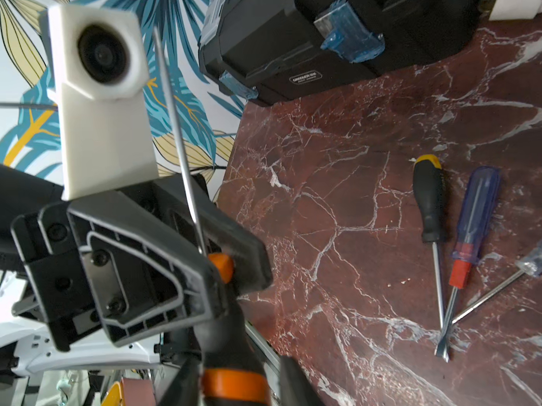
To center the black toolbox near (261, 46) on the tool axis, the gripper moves 3.3cm right and 12.9cm up.
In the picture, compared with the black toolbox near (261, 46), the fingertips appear lower.
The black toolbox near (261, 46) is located 39.4cm from the end effector's fingertips.
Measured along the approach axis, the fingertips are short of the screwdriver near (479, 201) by 15.4cm.
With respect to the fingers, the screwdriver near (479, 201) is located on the right.
